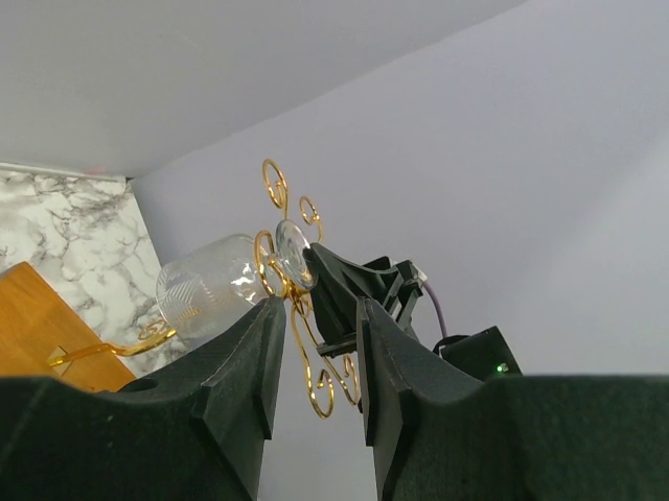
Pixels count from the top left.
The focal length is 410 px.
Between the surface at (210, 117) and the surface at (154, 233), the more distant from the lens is the surface at (154, 233).
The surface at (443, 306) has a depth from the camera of 67.3 centimetres.
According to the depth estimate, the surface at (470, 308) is 66.3 centimetres from the camera.
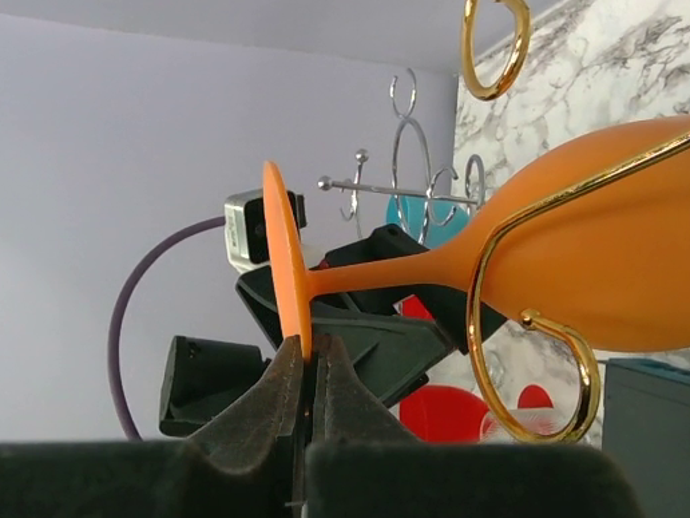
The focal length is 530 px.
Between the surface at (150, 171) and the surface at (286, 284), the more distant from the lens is the surface at (150, 171).
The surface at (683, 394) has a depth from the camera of 40.8 centimetres.
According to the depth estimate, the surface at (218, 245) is 86.4 centimetres from the camera.
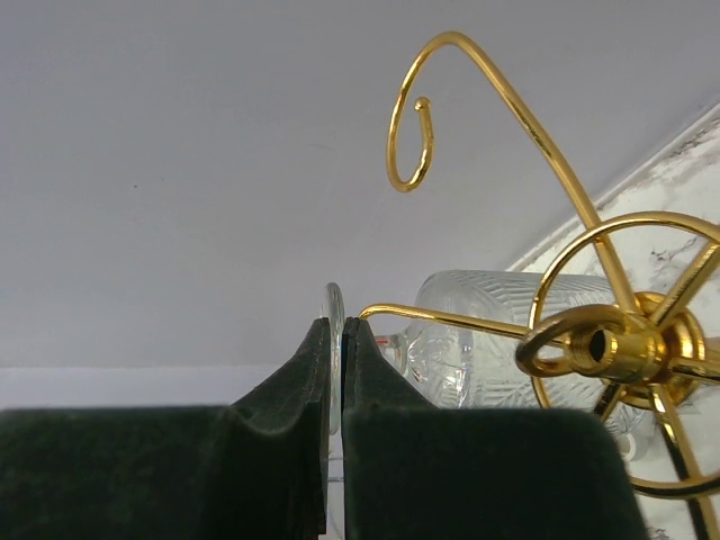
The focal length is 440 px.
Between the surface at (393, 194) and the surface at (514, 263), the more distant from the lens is the surface at (514, 263).
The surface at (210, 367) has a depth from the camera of 93.6 centimetres.
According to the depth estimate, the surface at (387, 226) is 54.8 centimetres from the camera.
